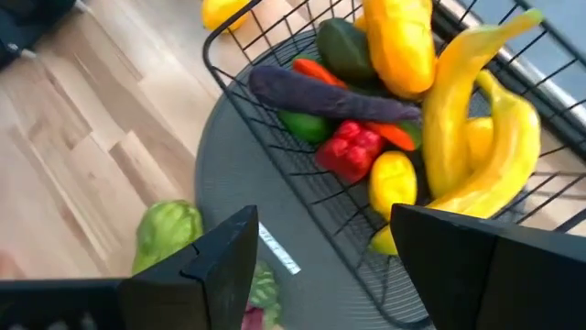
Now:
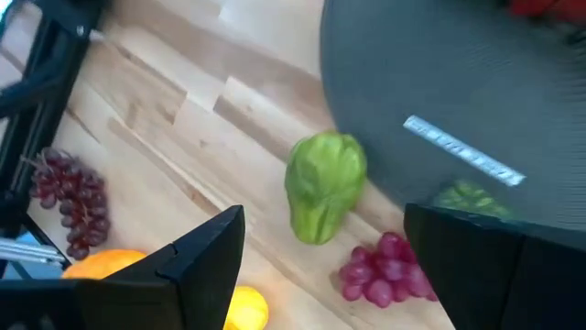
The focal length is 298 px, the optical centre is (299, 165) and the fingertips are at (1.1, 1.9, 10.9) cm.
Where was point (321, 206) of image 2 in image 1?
[153, 256]
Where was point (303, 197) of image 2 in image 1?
[143, 245]
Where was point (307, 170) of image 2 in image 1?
[149, 227]
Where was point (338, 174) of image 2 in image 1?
[171, 235]
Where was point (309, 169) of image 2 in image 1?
[151, 226]
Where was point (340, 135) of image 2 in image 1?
[185, 206]
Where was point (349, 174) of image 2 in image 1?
[179, 237]
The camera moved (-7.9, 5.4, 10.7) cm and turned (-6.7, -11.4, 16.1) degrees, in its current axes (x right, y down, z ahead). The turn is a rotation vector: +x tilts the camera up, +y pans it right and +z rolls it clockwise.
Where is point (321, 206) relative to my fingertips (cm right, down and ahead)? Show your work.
Match in image 1: (153, 256)
Lens distortion: small
Without the rotation = (153, 256) rotated by (6.7, 11.4, -16.1) degrees = (246, 240)
Parallax in x = 246 - 321 = -75 px
Pixels from centre = 246 - 299 = -53 px
Depth = (focal length * move right - pixels from centre * move ahead) / parallax = (298 * (-7.9) - (-53) * 10.7) / (-75) = (-2354.2 - (-567.1)) / (-75) = -1787.1 / (-75) = 23.8 cm
Right of the camera = (x - centre x) * depth / focal length = (321 - 299) * 23.8 / 298 = 1.8 cm
Down from the camera = (y - centre y) * depth / focal length = (206 - 165) * 23.8 / 298 = 3.3 cm
Offset = (right, down, depth) - fingertips = (1.8, 3.3, 23.8) - (1.1, 1.9, 10.9) = (0.7, 1.4, 12.9) cm
Between the fingers? no
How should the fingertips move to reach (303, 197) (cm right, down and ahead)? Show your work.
Match in image 1: (143, 245)
Lens distortion: small
Without the rotation = (143, 245) rotated by (6.7, 11.4, -16.1) degrees = (235, 233)
Parallax in x = 235 - 303 = -68 px
Pixels from centre = 235 - 299 = -64 px
Depth = (focal length * move right - pixels from centre * move ahead) / parallax = (298 * (-7.9) - (-64) * 10.7) / (-68) = (-2354.2 - (-684.8)) / (-68) = -1669.4 / (-68) = 24.6 cm
Right of the camera = (x - centre x) * depth / focal length = (303 - 299) * 24.6 / 298 = 0.3 cm
Down from the camera = (y - centre y) * depth / focal length = (197 - 165) * 24.6 / 298 = 2.6 cm
Offset = (right, down, depth) - fingertips = (0.3, 2.6, 24.6) - (1.1, 1.9, 10.9) = (-0.8, 0.7, 13.7) cm
Between the fingers? no
